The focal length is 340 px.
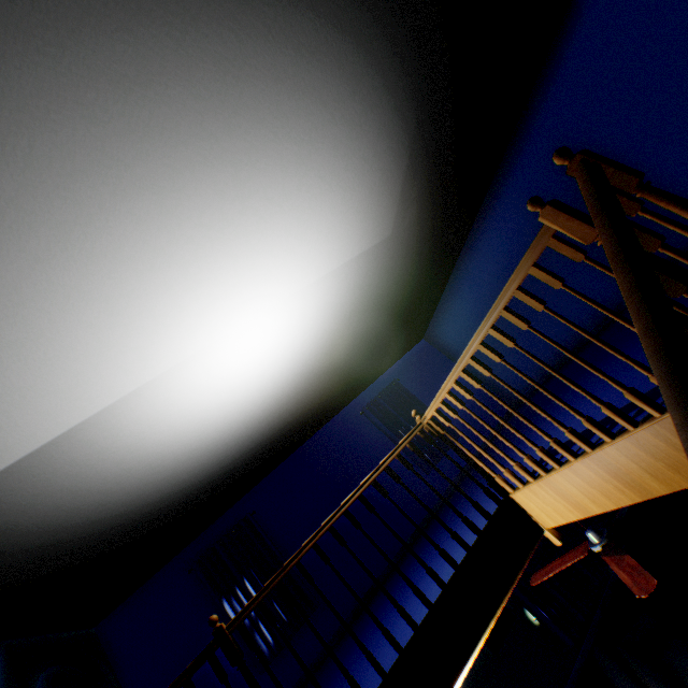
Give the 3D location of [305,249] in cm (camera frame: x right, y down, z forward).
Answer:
(-43, -105, 385)

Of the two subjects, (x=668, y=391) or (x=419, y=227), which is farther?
(x=419, y=227)

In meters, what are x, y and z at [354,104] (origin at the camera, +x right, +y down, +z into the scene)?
(0.09, -2.14, 3.07)

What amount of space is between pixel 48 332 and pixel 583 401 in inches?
198

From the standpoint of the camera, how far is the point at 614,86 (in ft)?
15.7

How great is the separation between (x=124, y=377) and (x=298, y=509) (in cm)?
565

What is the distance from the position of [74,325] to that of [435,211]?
513 cm

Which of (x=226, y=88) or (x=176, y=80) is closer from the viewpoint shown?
(x=176, y=80)

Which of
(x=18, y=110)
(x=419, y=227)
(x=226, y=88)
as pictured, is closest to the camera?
(x=18, y=110)

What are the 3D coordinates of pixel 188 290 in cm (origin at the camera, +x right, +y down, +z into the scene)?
(-137, -47, 303)

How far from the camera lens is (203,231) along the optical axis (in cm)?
277

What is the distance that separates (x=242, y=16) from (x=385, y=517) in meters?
8.17

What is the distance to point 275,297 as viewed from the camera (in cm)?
399

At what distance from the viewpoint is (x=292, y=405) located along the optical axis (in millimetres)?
6422

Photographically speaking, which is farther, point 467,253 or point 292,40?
point 467,253

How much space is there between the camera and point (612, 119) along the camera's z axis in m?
4.98

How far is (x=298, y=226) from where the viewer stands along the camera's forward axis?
11.6 feet

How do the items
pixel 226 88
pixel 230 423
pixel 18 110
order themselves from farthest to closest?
pixel 230 423 → pixel 226 88 → pixel 18 110

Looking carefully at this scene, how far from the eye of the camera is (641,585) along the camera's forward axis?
2365 mm

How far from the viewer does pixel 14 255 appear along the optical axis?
1977 millimetres

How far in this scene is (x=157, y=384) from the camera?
347cm

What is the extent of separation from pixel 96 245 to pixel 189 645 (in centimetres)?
724

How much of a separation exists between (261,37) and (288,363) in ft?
12.5
